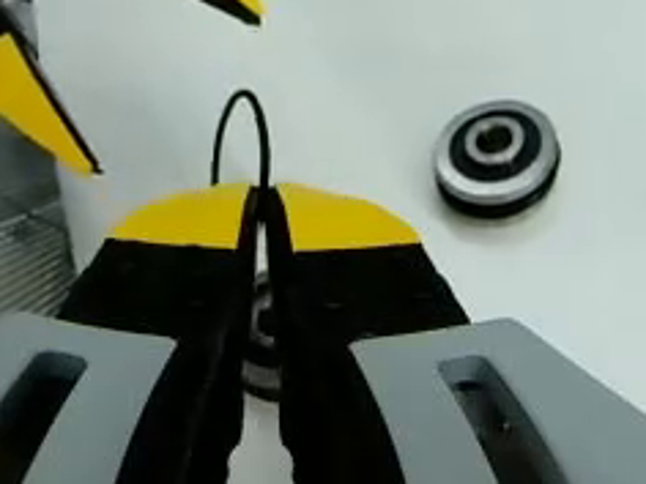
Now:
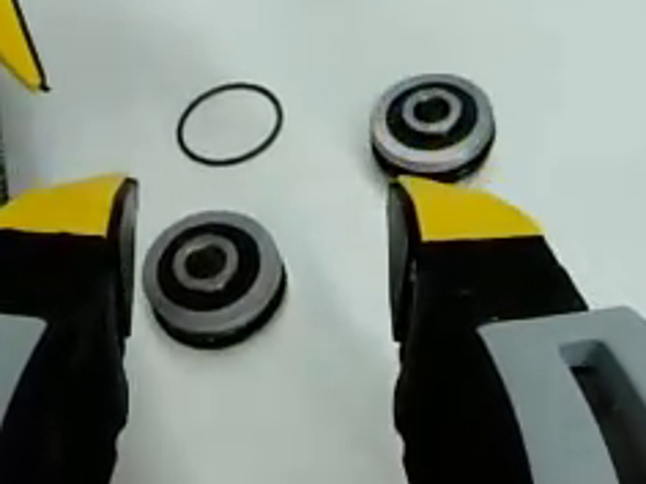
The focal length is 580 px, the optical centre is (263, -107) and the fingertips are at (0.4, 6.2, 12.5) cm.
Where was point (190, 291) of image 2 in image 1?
[260, 347]
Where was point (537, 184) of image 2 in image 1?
[605, 205]
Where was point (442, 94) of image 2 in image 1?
[503, 122]
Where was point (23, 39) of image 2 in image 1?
[64, 129]
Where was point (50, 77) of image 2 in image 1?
[101, 159]
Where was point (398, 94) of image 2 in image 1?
[459, 127]
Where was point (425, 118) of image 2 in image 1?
[488, 149]
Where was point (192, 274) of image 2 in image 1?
[262, 332]
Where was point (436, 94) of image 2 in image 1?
[497, 122]
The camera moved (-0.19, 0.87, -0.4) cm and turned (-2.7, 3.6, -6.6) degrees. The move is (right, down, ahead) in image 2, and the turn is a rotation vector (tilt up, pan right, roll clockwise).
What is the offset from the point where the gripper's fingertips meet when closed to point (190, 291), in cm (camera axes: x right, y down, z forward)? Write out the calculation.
Same point in image 1: (260, 347)
Lens distortion: too large to triangulate
Estimated depth ≈ 13.4 cm
Right of the camera ≈ -2.1 cm
Down from the camera ≈ 11.2 cm
From the fingertips = (right, down, depth) - fingertips = (-2.1, 11.2, 13.4) - (0.4, 6.2, 12.5) = (-2.5, 5.0, 0.9) cm
Between the fingers? no
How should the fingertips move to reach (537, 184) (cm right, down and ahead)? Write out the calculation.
Same point in image 1: (605, 205)
Lens distortion: too large to triangulate
Estimated depth ≈ 15.8 cm
Right of the camera ≈ 9.0 cm
Down from the camera ≈ 9.6 cm
From the fingertips = (right, down, depth) - fingertips = (9.0, 9.6, 15.8) - (0.4, 6.2, 12.5) = (8.6, 3.4, 3.3) cm
Between the fingers? no
